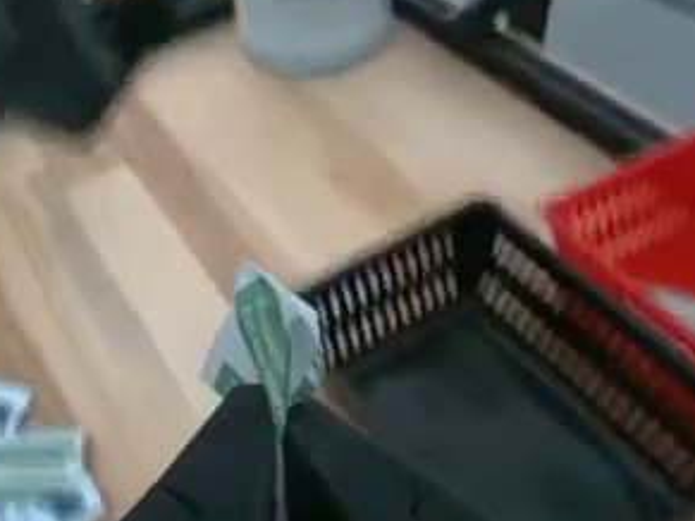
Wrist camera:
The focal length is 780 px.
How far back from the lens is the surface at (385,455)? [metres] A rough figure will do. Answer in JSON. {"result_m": 0.08}
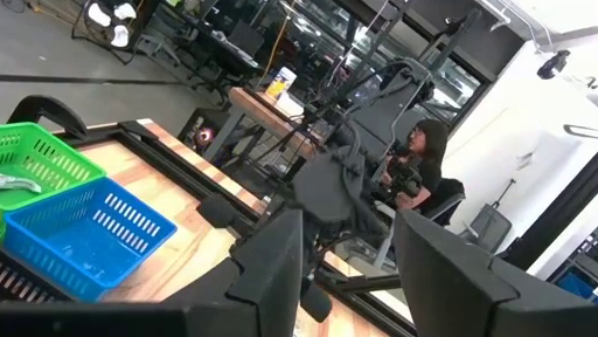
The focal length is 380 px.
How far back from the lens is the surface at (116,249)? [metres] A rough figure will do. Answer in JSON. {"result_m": 0.47}
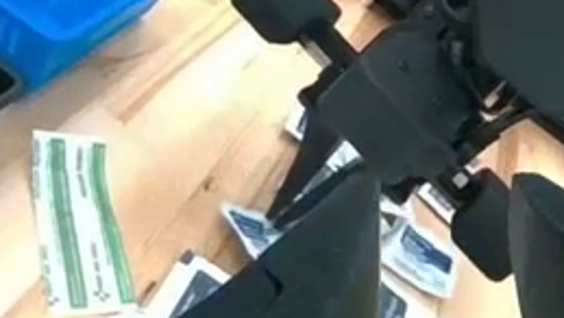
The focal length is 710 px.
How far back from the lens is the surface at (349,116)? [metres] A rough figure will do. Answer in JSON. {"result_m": 0.29}
